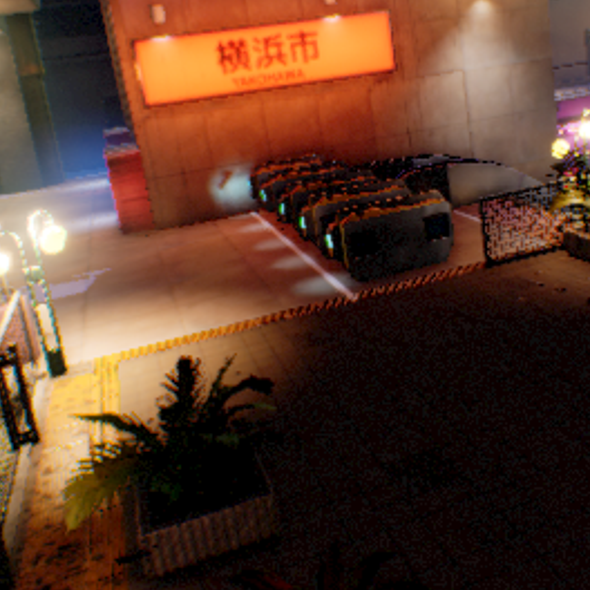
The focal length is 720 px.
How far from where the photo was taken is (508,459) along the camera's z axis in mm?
6555

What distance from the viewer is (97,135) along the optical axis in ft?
136

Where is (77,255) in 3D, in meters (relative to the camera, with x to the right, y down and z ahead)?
(-4.99, -1.04, 17.47)

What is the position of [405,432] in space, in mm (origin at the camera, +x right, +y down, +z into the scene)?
(1147, 1336, 7332)

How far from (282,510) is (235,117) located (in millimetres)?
13667

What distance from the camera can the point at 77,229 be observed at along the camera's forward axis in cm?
2073

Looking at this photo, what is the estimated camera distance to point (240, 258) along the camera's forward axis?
14.8m

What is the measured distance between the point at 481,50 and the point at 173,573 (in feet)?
57.6

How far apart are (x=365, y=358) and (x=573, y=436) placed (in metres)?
3.06

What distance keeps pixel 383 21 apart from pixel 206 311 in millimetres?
10722

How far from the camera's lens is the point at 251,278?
1335 centimetres

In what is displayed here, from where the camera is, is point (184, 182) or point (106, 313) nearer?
point (106, 313)

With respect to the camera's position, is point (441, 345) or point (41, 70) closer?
point (441, 345)

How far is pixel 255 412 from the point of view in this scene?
8.36 meters

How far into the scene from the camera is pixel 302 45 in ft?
59.6

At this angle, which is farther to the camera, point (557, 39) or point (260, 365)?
point (557, 39)

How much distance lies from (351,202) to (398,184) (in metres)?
1.10

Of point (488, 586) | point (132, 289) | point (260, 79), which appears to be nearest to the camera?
point (488, 586)

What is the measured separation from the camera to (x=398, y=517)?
613cm

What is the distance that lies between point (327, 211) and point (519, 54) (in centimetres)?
1043

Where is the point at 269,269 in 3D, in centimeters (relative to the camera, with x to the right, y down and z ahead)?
(-42, -56, 1371)

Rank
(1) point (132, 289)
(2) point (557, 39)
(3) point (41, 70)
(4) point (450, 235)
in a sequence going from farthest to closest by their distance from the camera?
(2) point (557, 39), (3) point (41, 70), (1) point (132, 289), (4) point (450, 235)

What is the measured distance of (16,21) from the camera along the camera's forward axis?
1134 inches
